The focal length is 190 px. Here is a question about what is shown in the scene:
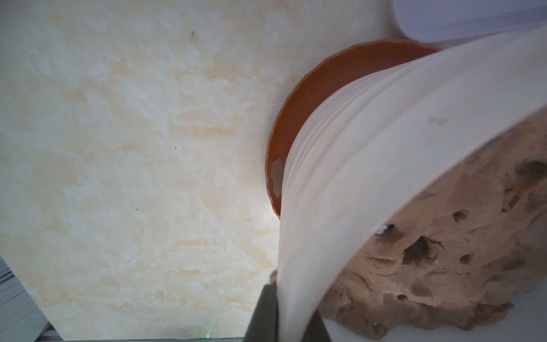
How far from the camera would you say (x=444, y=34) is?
0.531 feet

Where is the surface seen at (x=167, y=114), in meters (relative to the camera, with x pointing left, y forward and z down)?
(0.109, 0.190, -0.059)

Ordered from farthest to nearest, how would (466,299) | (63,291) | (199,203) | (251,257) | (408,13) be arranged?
(63,291) → (251,257) → (199,203) → (408,13) → (466,299)

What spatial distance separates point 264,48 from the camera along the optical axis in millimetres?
169

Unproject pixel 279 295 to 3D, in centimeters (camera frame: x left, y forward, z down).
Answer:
(-0.1, 7.5, 4.3)

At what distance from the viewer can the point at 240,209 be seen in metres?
0.234

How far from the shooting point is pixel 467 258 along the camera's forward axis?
0.109m

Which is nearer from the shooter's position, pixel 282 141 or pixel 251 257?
pixel 282 141

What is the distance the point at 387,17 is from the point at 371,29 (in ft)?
0.048

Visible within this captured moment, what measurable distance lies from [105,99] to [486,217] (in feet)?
0.982

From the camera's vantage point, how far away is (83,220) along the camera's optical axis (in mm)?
241

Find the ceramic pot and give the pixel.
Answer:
(341,166)

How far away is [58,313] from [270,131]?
1.524ft

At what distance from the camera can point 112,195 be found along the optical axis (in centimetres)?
22.7

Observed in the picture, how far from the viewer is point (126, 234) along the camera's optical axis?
25.0 cm

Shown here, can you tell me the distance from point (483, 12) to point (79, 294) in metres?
0.582

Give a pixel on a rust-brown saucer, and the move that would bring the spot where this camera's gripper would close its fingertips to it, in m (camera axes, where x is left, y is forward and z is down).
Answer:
(311, 94), offset (-0.030, 0.078, -0.120)

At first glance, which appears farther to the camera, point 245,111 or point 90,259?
point 90,259

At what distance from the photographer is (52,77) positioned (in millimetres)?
177
